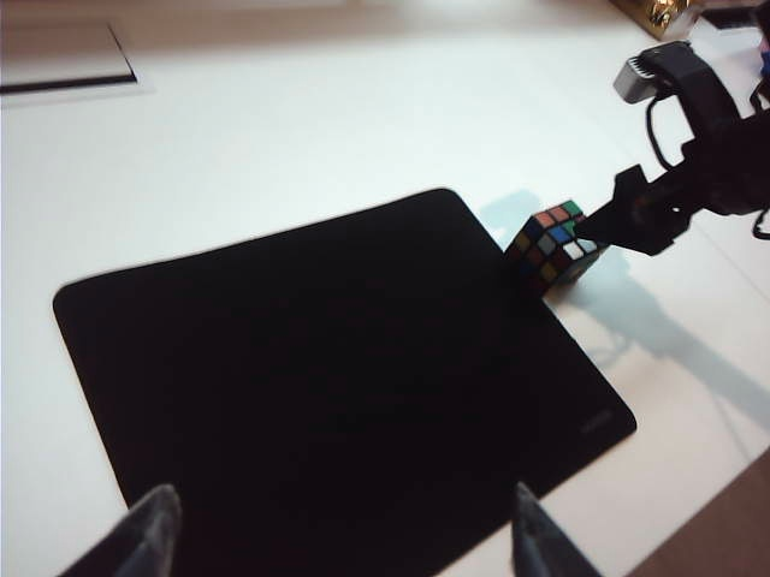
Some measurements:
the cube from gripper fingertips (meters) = 0.420
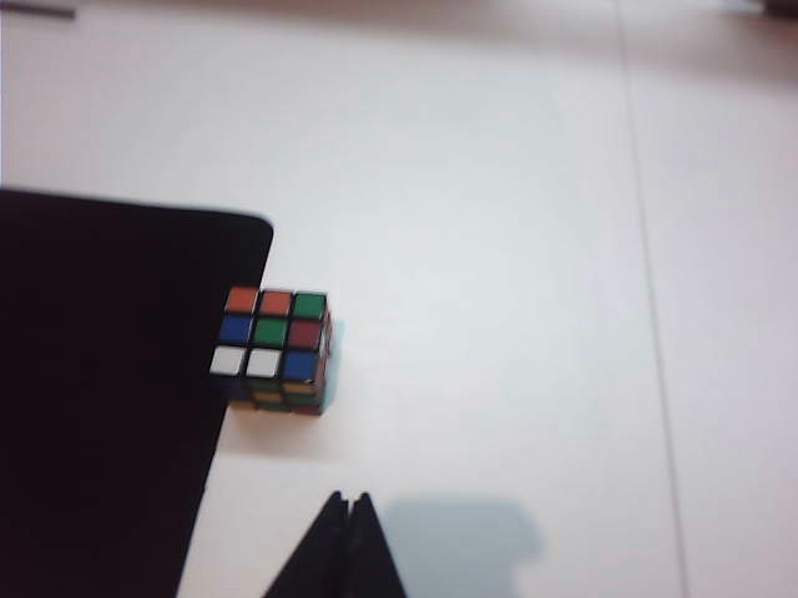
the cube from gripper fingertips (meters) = 0.222
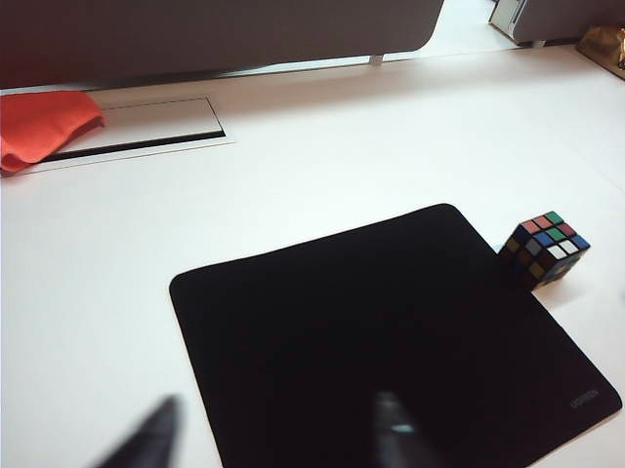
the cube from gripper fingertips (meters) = 0.449
